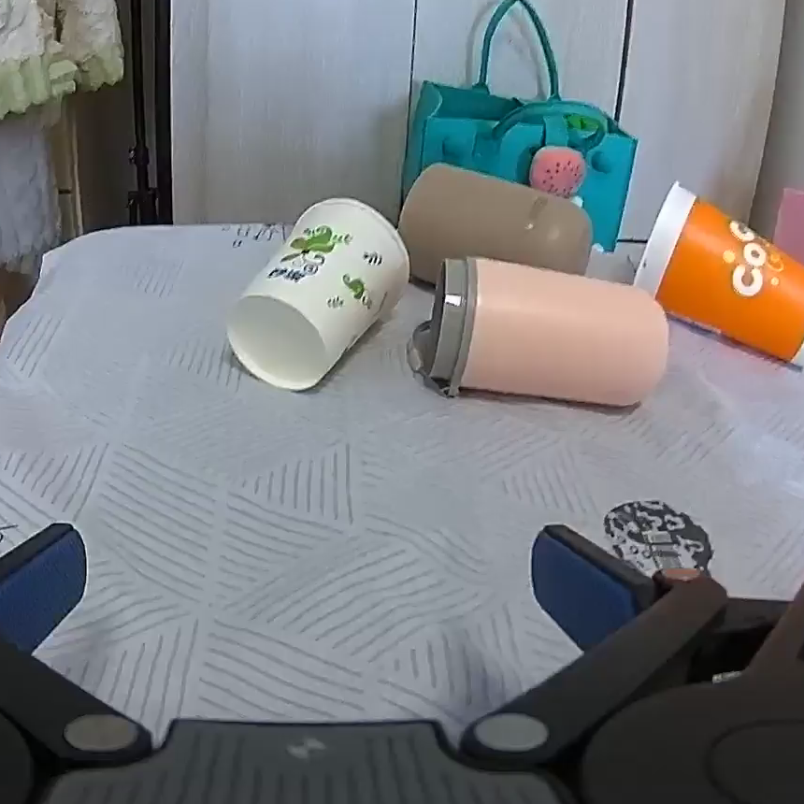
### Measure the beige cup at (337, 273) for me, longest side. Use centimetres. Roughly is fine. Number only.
10

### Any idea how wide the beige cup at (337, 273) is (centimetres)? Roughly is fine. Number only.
6

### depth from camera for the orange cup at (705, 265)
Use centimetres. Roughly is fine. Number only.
38

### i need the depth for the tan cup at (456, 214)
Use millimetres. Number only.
395

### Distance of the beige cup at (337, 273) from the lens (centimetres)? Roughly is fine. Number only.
32

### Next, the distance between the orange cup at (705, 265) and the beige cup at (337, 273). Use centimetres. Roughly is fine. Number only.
25

